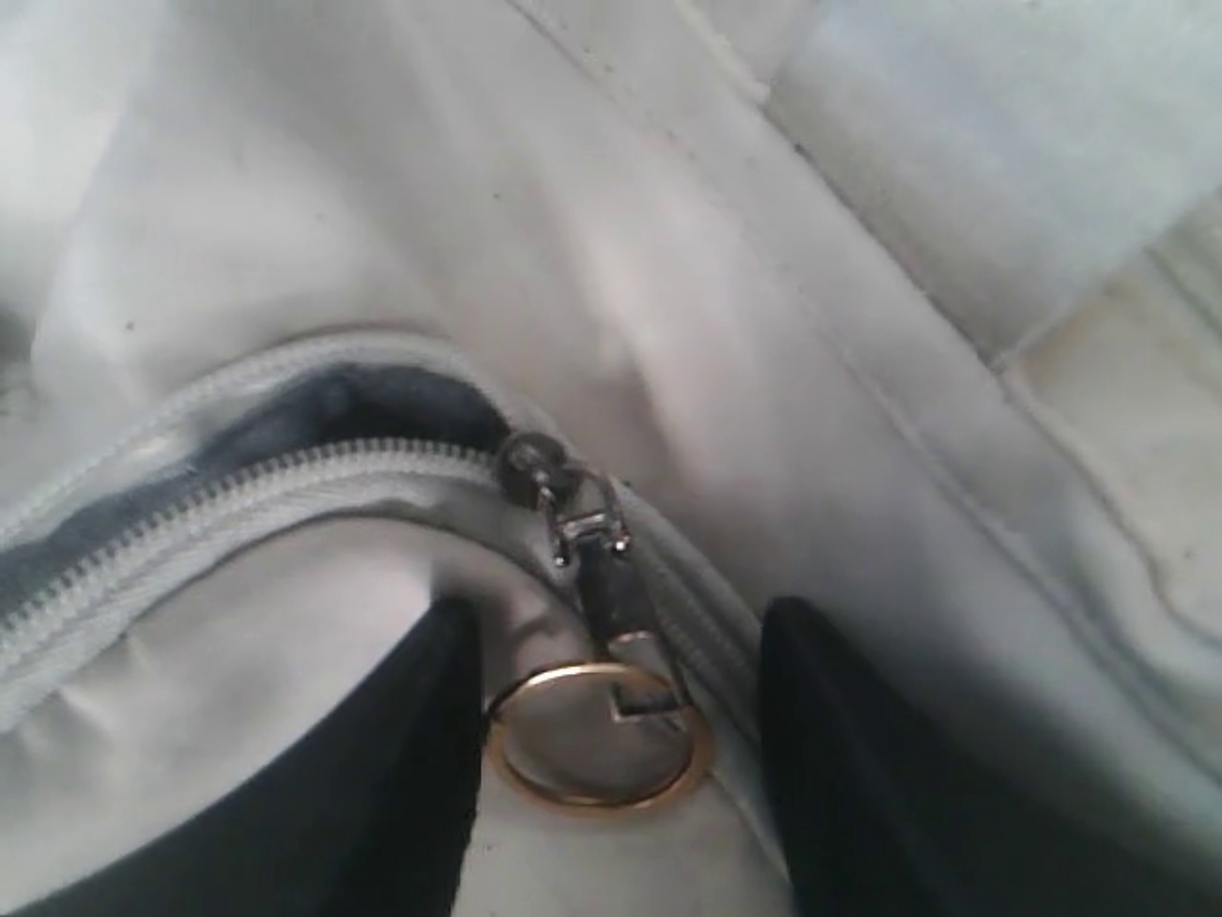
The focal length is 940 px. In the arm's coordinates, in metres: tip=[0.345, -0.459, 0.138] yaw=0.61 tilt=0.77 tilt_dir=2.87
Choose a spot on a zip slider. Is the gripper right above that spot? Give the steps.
Zip slider: pixel (543, 478)
Spot straight below the gripper: (620, 666)
Error right in the picture: about -0.002 m
Error up in the picture: about 0.022 m
Picture right, in the arm's axes = (cos(yaw), sin(yaw)) = (cos(0.61), sin(0.61)) = (0.820, 0.573)
Picture up, in the arm's axes = (-sin(yaw), cos(yaw)) = (-0.573, 0.820)
Move = error right * picture right + error up * picture up = -0.002 * (0.820, 0.573) + 0.022 * (-0.573, 0.820) = (-0.014, 0.017) m
Goal = tip + move = (0.345, -0.459) + (-0.014, 0.017) = (0.331, -0.442) m
Length of the move = sqrt((-0.014)^2 + 0.017^2) = 0.022 m
Lined up (within 0.02 m)? 0.022 >= 0.02, so no
